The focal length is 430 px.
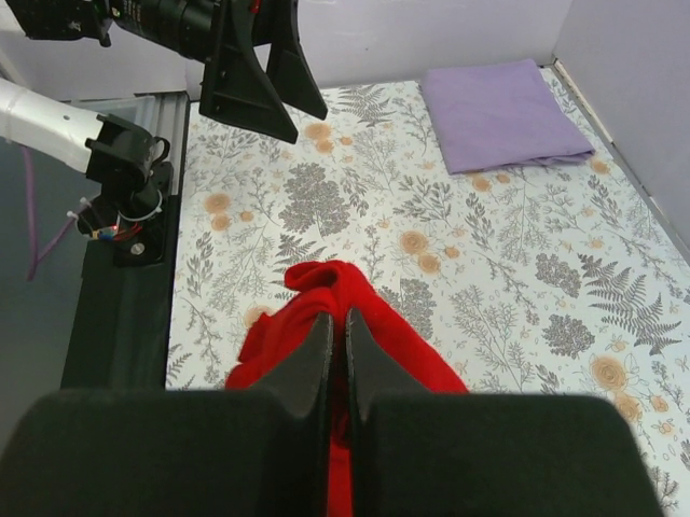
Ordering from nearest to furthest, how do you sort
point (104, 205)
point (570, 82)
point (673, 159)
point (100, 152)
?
1. point (100, 152)
2. point (104, 205)
3. point (673, 159)
4. point (570, 82)

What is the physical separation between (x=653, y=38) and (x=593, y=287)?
15.59 inches

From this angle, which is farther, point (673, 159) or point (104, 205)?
point (673, 159)

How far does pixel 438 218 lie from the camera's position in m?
0.627

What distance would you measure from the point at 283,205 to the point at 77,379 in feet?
1.152

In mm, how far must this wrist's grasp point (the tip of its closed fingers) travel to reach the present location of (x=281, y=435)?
107

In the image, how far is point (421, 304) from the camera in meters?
0.550

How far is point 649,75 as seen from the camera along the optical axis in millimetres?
643

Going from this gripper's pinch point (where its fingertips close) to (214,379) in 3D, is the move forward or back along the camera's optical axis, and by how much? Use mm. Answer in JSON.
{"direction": "forward", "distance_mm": 350}

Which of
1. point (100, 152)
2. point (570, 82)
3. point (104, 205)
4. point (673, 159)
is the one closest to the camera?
point (100, 152)

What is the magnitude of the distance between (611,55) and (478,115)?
0.245 m

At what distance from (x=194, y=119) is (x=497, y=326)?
61.8cm

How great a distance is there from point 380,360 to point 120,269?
1.916 ft

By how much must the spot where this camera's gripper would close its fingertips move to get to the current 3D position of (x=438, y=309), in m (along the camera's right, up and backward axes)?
(0.121, -0.040, -0.395)

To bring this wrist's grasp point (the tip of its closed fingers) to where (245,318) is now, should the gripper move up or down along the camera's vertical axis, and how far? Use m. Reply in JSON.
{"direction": "down", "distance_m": 0.051}

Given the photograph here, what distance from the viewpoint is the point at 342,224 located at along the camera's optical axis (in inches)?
24.52

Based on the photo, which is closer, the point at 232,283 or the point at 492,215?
the point at 232,283

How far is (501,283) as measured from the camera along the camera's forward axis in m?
0.564

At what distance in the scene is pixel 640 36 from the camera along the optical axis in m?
0.649

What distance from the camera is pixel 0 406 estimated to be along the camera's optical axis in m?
0.484

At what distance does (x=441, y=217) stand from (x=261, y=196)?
0.275 metres

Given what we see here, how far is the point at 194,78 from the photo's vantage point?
775 millimetres

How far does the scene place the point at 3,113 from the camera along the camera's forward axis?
468 millimetres

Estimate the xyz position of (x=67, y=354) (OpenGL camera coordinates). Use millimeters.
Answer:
(-343, -113, -518)

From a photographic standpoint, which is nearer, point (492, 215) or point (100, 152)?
point (100, 152)

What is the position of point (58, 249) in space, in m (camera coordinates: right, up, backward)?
(-0.415, 0.020, -0.606)

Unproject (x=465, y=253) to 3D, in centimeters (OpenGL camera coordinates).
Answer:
(16.7, 1.4, -59.1)
